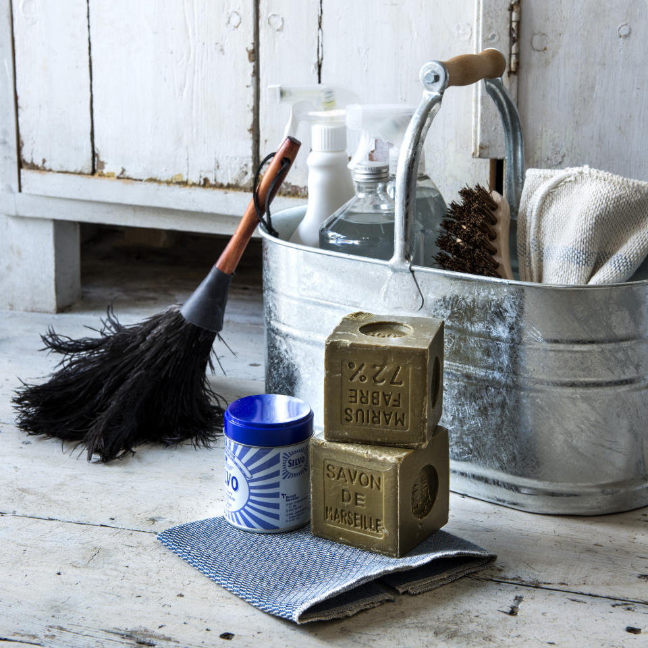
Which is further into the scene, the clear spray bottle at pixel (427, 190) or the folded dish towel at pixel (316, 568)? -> The clear spray bottle
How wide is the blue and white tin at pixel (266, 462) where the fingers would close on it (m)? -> Approx. 0.066 m
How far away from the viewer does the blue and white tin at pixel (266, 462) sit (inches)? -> Approx. 42.2 in
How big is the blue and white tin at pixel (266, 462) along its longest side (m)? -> Approx. 0.110 m
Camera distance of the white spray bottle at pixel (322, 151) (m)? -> Approx. 1.266 m
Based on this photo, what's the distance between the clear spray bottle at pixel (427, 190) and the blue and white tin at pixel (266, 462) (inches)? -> Approx. 12.8 in
